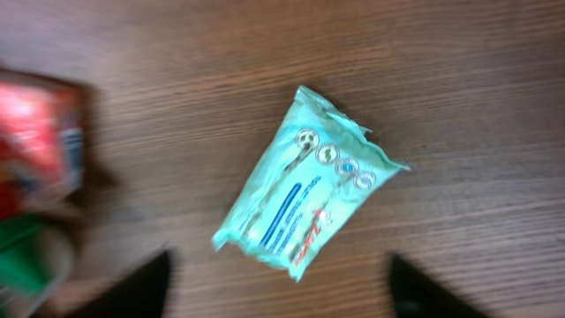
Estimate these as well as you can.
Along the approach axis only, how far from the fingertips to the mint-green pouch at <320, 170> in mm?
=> approximately 80 mm
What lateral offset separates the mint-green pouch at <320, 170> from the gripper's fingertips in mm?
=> right: 24 mm
